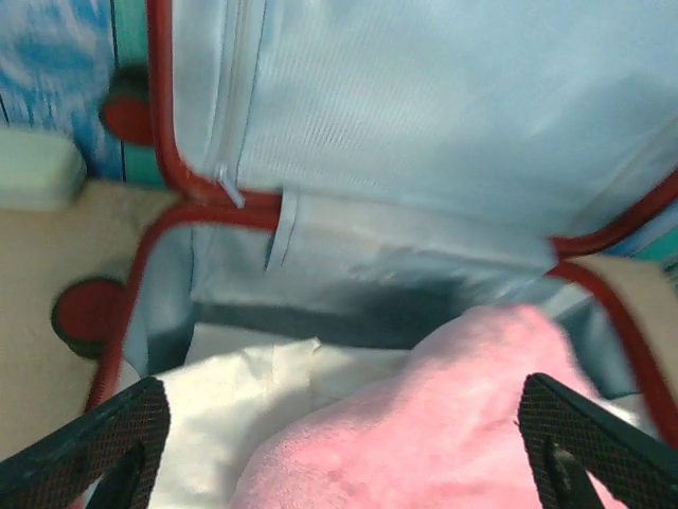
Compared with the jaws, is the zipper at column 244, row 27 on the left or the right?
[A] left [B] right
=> [A] left
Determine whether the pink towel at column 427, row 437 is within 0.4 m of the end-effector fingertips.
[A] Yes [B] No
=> [A] Yes
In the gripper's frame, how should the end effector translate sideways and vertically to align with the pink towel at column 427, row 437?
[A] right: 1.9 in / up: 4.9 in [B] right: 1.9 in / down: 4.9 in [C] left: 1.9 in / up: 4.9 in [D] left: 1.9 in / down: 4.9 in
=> [B] right: 1.9 in / down: 4.9 in
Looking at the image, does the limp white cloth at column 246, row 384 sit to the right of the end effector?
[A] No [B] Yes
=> [A] No
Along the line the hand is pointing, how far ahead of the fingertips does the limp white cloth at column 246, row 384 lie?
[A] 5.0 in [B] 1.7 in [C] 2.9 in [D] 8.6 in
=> [A] 5.0 in
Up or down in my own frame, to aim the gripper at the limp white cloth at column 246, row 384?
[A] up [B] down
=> [B] down
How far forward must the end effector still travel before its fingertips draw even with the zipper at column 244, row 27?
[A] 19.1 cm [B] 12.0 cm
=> [A] 19.1 cm
